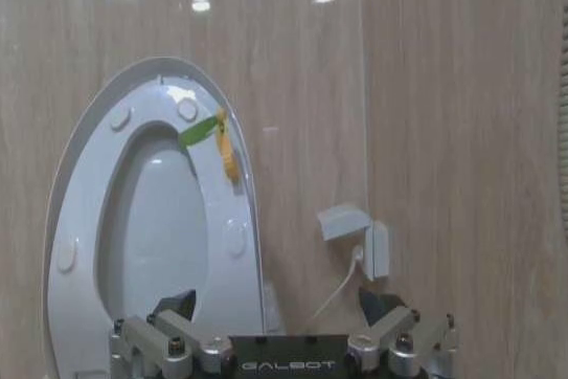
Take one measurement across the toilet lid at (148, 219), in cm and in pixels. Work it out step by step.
Physical span ≈ 36.9 cm
Endpoints: (46, 228), (255, 210)
Span in pixels = √((255 - 46)² + (228 - 210)²) = 210 px
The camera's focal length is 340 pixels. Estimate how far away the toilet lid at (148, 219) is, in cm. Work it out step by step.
Depth = focal length · physical span / span in pixels = 340 · 36.9 / 210 = 59.7 cm
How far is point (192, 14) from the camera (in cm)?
90.9
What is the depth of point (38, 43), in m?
0.909
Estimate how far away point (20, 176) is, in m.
0.933
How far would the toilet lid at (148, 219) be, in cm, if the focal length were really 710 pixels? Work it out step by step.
Depth = focal length · physical span / span in pixels = 710 · 36.9 / 210 = 124.8 cm
